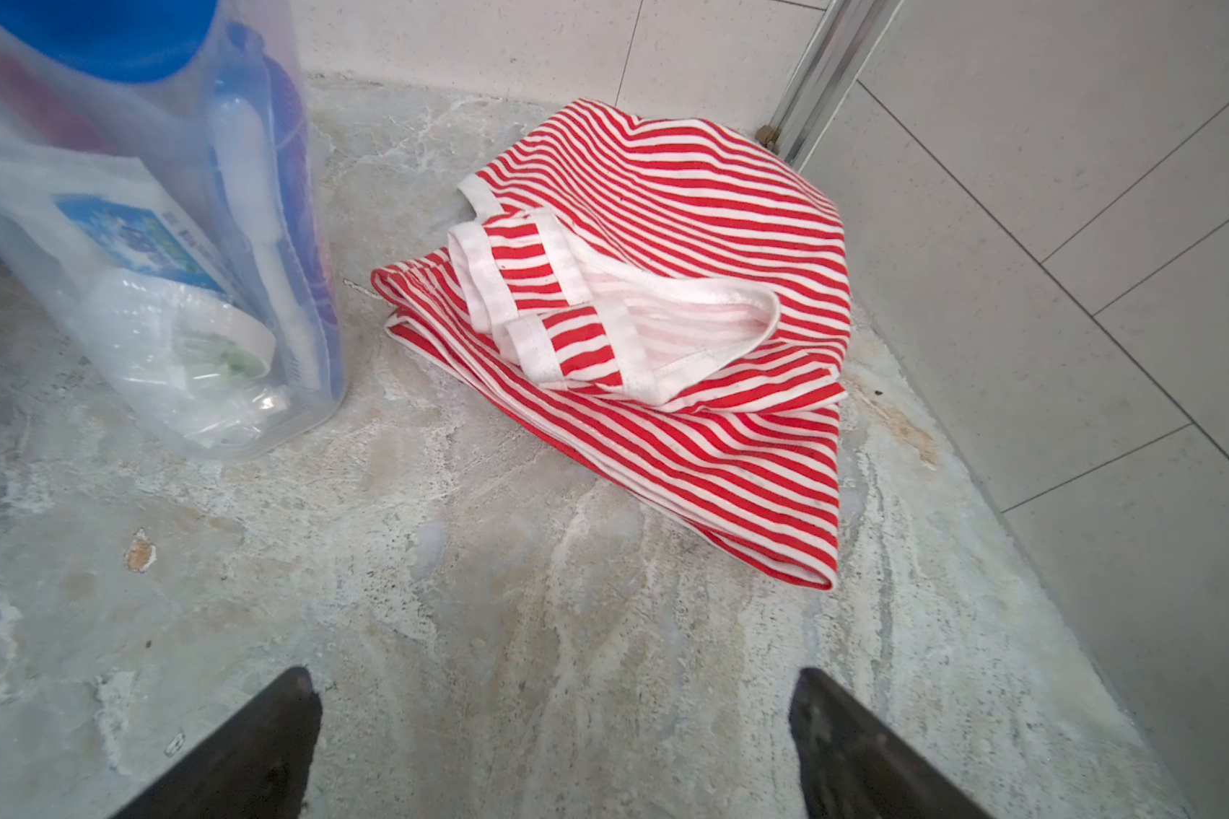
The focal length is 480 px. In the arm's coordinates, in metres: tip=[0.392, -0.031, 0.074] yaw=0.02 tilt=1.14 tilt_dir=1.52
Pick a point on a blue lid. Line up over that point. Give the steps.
Blue lid: at (122, 29)
Going straight down, the gripper lands at: (504, 737)
Error right in the picture ≈ -0.082 m
Error up in the picture ≈ 0.083 m
Picture right, in the arm's axes = (cos(yaw), sin(yaw)) = (cos(0.02), sin(0.02)) = (1.000, 0.020)
Picture up, in the arm's axes = (-sin(yaw), cos(yaw)) = (-0.020, 1.000)
Move = error right × picture right + error up × picture up = -0.082 × (1.000, 0.020) + 0.083 × (-0.020, 1.000) = (-0.084, 0.081) m
Target = tip + move = (0.392, -0.031) + (-0.084, 0.081) = (0.308, 0.050) m
Length of the move = √((-0.084)² + 0.081²) = 0.117 m
Lined up before moving (within 0.02 m)? 0.117 ≥ 0.02, so no
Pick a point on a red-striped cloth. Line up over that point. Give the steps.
Red-striped cloth: at (656, 243)
Going straight down, the gripper lands at: (504, 737)
Error right in the picture ≈ 0.074 m
Error up in the picture ≈ 0.223 m
Picture right, in the arm's axes = (cos(yaw), sin(yaw)) = (cos(0.02), sin(0.02)) = (1.000, 0.020)
Picture up, in the arm's axes = (-sin(yaw), cos(yaw)) = (-0.020, 1.000)
Move = error right × picture right + error up × picture up = 0.074 × (1.000, 0.020) + 0.223 × (-0.020, 1.000) = (0.070, 0.224) m
Target = tip + move = (0.392, -0.031) + (0.070, 0.224) = (0.462, 0.193) m
Length of the move = √(0.070² + 0.224²) = 0.235 m
Lined up before moving (within 0.02 m)? 0.235 ≥ 0.02, so no
